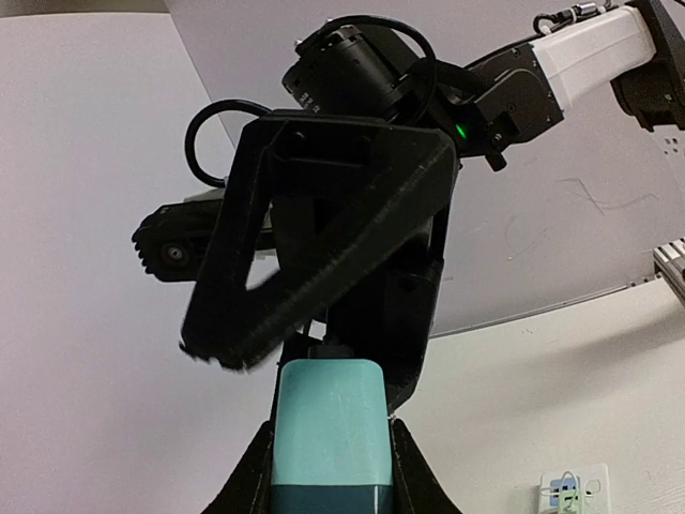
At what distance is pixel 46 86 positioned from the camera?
402mm

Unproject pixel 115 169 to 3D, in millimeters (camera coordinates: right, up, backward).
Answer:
(-341, 127, -494)

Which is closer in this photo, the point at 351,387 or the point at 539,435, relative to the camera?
the point at 351,387

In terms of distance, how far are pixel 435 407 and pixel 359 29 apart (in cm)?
54.9

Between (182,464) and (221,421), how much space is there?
103 mm

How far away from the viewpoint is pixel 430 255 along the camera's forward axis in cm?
14.1

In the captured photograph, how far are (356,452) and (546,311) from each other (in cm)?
71.0

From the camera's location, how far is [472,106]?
177 mm

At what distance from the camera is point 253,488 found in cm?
6.0

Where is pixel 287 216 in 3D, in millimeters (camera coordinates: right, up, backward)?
(-17, 13, -136)

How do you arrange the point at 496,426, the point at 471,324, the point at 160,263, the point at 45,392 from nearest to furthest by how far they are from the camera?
the point at 160,263
the point at 45,392
the point at 496,426
the point at 471,324

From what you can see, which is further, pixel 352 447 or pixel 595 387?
pixel 595 387

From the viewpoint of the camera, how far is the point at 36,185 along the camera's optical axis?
376mm

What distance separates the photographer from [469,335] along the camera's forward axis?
0.674 meters

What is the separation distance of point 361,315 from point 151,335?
43.1 cm

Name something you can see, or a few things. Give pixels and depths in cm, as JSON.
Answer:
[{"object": "plug", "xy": [326, 429], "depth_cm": 7.1}]

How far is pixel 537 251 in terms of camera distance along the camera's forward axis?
614 millimetres

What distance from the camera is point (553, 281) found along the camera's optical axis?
622 millimetres
